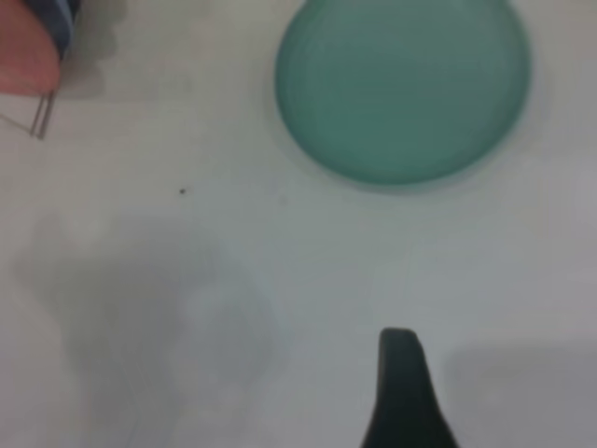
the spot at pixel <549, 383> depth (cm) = 39.2
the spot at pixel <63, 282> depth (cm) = 49.8
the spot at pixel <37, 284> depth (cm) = 50.3
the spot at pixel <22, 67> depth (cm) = 48.0
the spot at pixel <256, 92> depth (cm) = 50.4
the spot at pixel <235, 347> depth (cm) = 44.9
